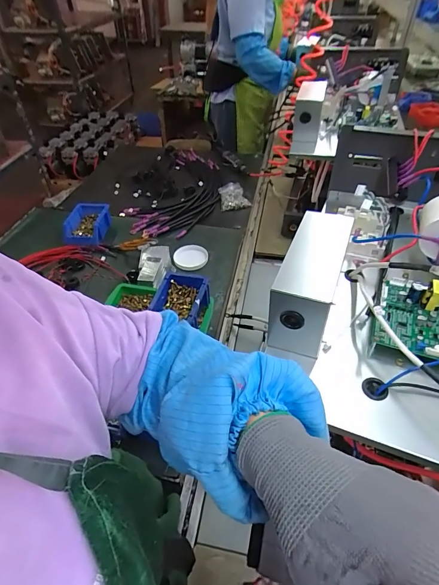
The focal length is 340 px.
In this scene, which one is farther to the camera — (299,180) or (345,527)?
(299,180)

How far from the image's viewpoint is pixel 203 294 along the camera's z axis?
0.771 m

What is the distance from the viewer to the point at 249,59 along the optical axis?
4.657ft

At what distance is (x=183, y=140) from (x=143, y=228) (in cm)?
165.3

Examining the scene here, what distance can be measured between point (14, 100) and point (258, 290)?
6.443ft

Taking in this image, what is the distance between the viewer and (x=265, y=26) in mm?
1277

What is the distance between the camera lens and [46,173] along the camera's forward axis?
7.678ft

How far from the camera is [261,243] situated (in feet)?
3.873

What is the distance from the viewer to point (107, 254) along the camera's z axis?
3.365ft

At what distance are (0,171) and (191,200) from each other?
138.2 cm

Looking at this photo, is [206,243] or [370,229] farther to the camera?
[206,243]

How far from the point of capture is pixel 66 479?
0.624 feet

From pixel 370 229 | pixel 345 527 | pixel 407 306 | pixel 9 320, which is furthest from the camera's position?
pixel 370 229

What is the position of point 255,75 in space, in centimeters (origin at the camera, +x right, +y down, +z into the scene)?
(15.2, -92.4, 145.5)

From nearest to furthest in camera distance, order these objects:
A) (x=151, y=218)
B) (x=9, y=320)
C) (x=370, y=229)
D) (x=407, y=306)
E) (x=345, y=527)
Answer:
(x=345, y=527)
(x=9, y=320)
(x=407, y=306)
(x=370, y=229)
(x=151, y=218)

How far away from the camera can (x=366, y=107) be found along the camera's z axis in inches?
39.76

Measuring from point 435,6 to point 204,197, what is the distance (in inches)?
71.76

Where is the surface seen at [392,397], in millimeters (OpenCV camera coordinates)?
(215, 131, 425)

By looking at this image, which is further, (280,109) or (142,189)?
(280,109)

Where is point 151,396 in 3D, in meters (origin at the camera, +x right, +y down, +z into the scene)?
(-0.058, 0.088, 0.290)

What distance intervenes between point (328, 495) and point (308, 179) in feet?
3.834

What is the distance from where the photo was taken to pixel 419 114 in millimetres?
1946

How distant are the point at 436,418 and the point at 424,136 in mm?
466
